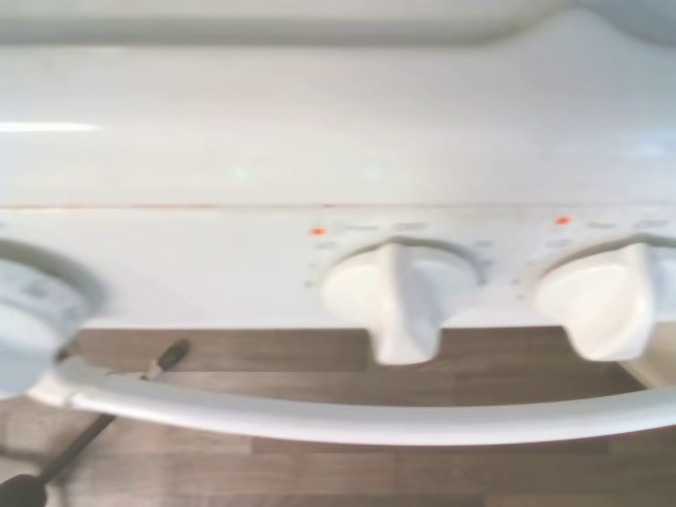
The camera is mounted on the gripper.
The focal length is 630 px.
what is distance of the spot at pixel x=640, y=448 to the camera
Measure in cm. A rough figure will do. Approximately 110cm.
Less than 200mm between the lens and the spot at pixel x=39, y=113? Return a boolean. True
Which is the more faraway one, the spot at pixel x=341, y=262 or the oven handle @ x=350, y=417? The oven handle @ x=350, y=417.
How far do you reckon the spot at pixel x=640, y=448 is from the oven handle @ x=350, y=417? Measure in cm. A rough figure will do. Approximately 99cm.
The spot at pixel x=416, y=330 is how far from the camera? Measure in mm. Approximately 190mm.
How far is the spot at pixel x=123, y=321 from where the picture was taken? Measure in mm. Approximately 240mm.
